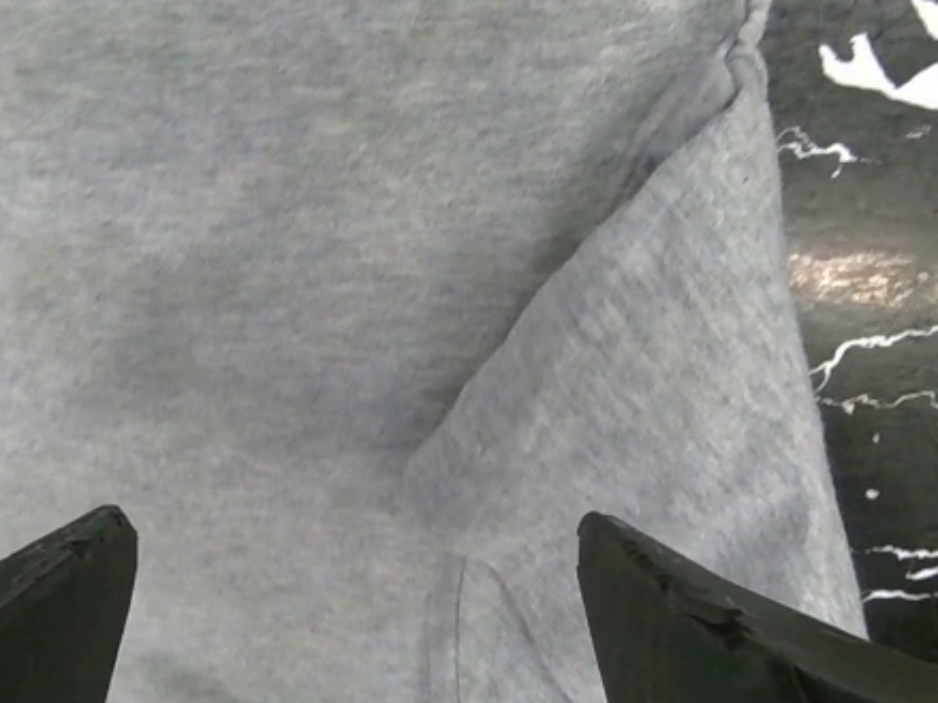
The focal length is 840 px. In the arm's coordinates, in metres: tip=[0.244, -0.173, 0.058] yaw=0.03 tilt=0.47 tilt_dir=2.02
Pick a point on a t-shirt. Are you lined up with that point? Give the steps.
T-shirt: at (334, 240)
Spot straight below the gripper: (401, 425)
Offset right in the picture ≈ -0.015 m
Offset up in the picture ≈ 0.041 m
Picture right, in the arm's axes = (cos(yaw), sin(yaw)) = (cos(0.03), sin(0.03)) = (1.000, 0.030)
Picture up, in the arm's axes = (-sin(yaw), cos(yaw)) = (-0.030, 1.000)
Move = offset right × picture right + offset up × picture up = -0.015 × (1.000, 0.030) + 0.041 × (-0.030, 1.000) = (-0.016, 0.041) m
Target = tip + move = (0.244, -0.173) + (-0.016, 0.041) = (0.228, -0.132) m
Distance to move = √((-0.016)² + 0.041²) = 0.044 m
Lined up (within 0.02 m)? 0.044 ≥ 0.02, so no
